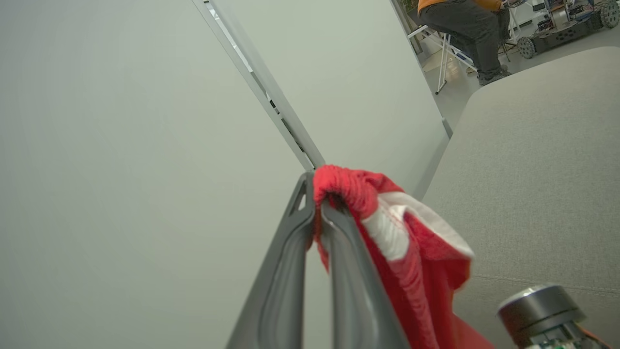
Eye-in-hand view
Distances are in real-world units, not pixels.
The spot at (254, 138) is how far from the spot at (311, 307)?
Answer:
51.3 centimetres.
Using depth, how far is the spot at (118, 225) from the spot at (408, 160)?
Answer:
106.0 centimetres.
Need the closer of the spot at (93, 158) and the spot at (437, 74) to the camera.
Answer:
The spot at (93, 158).
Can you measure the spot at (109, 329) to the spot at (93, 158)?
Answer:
32.4 centimetres.
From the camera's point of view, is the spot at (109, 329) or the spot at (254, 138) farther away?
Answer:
The spot at (254, 138).
